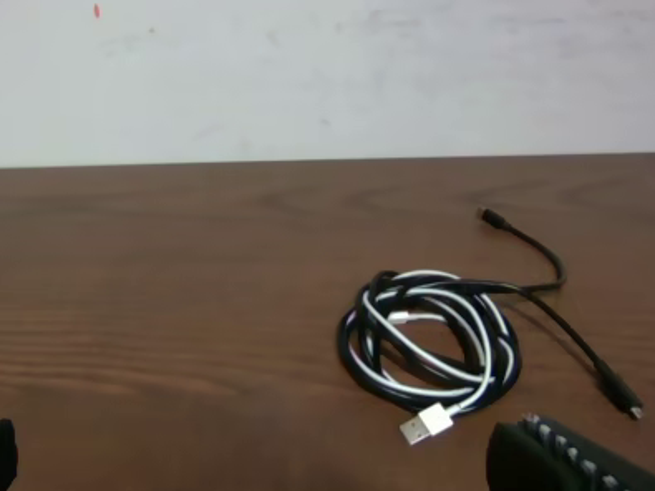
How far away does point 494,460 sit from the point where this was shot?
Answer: 97 mm
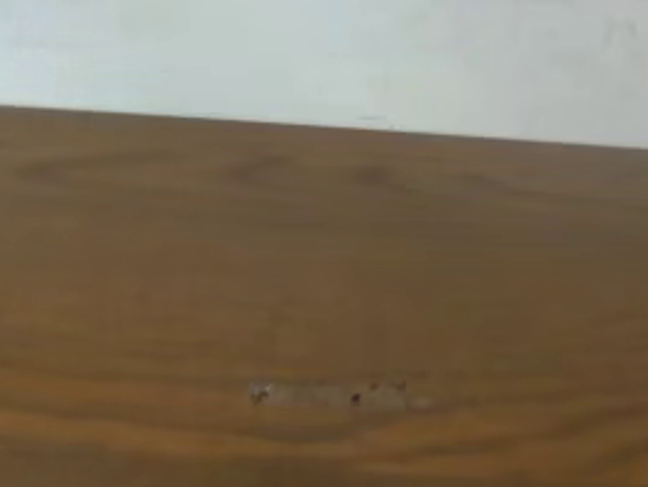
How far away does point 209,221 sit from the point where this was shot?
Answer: 479 mm
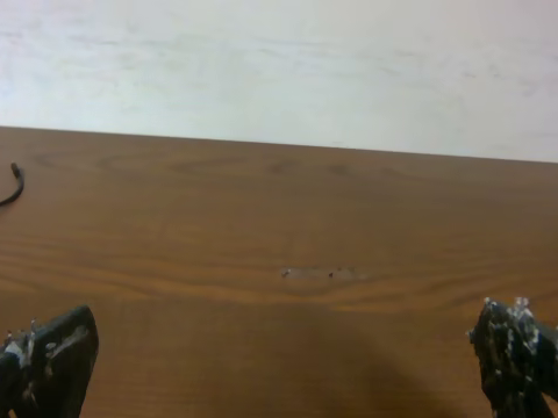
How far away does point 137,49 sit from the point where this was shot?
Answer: 543 mm
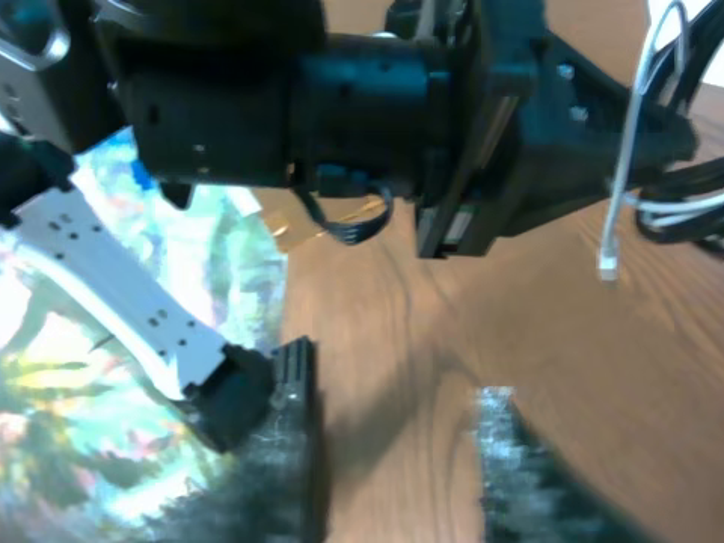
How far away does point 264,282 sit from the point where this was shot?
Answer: 1095 mm
